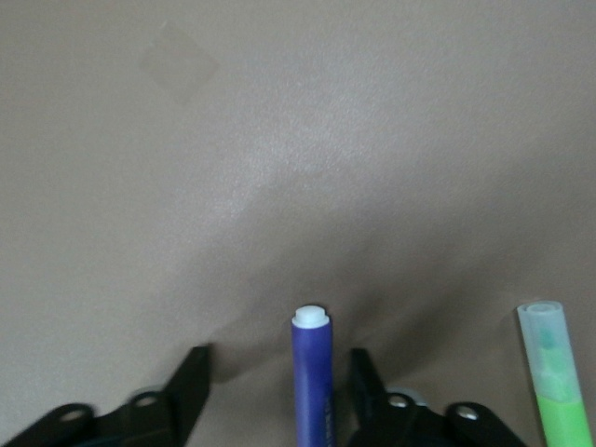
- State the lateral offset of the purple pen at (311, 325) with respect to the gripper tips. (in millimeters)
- right by 14mm
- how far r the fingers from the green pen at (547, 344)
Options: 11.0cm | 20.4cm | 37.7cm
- 11.0cm
